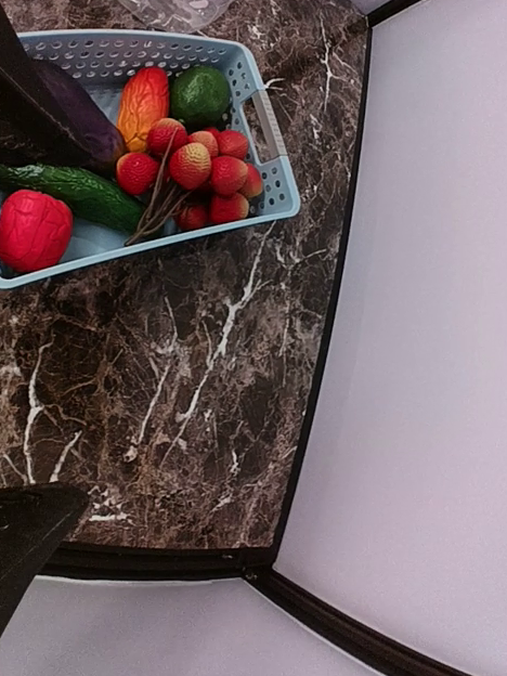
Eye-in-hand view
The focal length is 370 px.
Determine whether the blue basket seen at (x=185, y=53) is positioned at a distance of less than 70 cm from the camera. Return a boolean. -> True
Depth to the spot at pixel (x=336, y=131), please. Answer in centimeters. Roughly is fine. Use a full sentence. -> The spot at pixel (x=336, y=131) has a depth from the camera of 53 cm.
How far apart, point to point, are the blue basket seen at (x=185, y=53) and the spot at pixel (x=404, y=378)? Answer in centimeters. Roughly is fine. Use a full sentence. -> The blue basket seen at (x=185, y=53) and the spot at pixel (x=404, y=378) are 44 cm apart.
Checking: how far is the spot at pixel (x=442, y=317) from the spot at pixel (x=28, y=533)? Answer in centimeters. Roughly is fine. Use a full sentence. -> The Euclidean distance from the spot at pixel (x=442, y=317) to the spot at pixel (x=28, y=533) measures 43 cm.
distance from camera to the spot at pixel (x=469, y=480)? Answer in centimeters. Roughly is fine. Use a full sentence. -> The spot at pixel (x=469, y=480) appears at a camera distance of 32 cm.
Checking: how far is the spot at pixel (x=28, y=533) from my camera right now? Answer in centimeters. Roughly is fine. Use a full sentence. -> The distance between the lens and the spot at pixel (x=28, y=533) is 7 cm.
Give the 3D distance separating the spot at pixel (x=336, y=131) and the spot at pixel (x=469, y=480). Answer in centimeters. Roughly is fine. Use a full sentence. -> The direct distance between the spot at pixel (x=336, y=131) and the spot at pixel (x=469, y=480) works out to 53 cm.
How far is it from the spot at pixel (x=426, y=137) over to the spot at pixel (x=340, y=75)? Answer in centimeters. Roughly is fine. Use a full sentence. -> The estimated distance from the spot at pixel (x=340, y=75) to the spot at pixel (x=426, y=137) is 21 cm.
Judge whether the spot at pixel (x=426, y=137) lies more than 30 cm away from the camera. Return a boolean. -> True
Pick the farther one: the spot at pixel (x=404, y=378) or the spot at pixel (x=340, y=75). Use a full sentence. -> In terms of distance to the camera, between the spot at pixel (x=404, y=378) and the spot at pixel (x=340, y=75) the larger belongs to the spot at pixel (x=340, y=75).
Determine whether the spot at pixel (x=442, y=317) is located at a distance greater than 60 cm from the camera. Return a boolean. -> False
